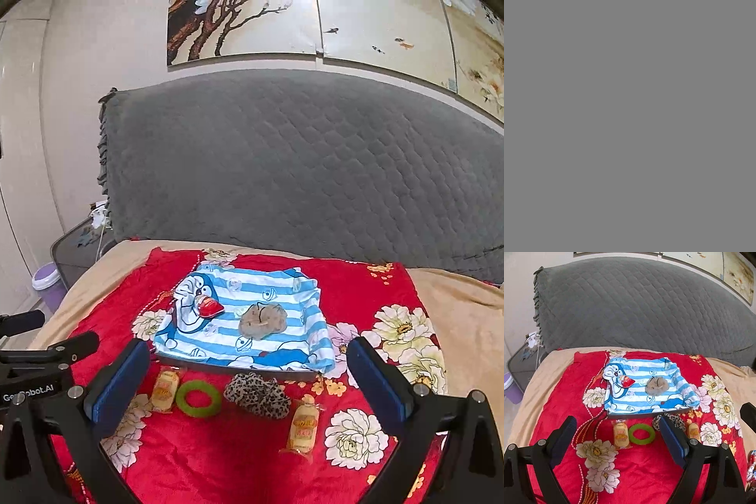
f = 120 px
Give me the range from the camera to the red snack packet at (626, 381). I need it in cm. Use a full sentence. The distance from the camera to the red snack packet at (626, 381) is 45.2 centimeters.
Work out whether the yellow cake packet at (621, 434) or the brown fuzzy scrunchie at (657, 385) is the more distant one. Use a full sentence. Between the yellow cake packet at (621, 434) and the brown fuzzy scrunchie at (657, 385), the greater distance from the camera belongs to the brown fuzzy scrunchie.
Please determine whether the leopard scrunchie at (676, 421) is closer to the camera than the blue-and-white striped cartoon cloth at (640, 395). yes
